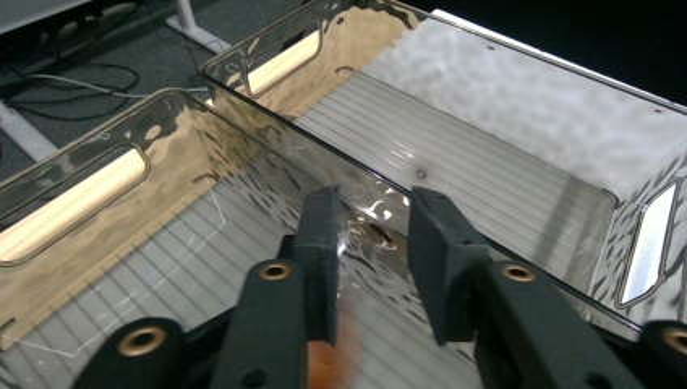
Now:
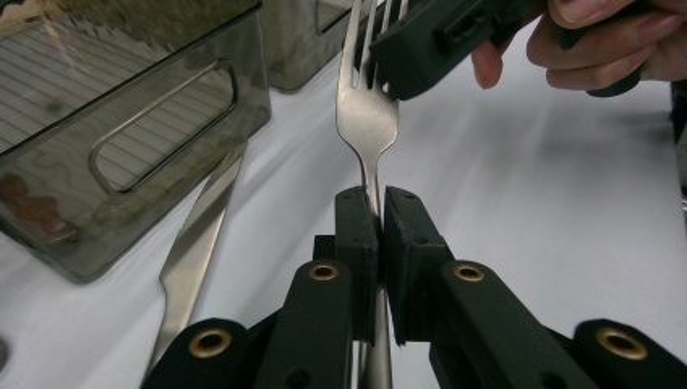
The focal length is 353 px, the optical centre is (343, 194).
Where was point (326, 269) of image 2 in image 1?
on the gripper
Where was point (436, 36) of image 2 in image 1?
moved
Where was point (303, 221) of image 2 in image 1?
out of view
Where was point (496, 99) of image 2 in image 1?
out of view
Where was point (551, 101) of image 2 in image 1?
out of view
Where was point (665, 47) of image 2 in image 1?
out of view
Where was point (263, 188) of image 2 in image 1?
out of view
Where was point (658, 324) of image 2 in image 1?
out of view
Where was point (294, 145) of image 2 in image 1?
out of view
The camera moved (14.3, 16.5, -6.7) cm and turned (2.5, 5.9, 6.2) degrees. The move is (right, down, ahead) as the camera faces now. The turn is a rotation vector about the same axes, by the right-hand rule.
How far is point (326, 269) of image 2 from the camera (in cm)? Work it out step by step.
Same point in image 1: it moves with the camera, so can't triangulate
Depth by eye ≈ 6.9 cm
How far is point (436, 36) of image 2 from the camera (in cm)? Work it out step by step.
Same point in image 1: it moved, so can't triangulate
Depth by eye ≈ 10.4 cm
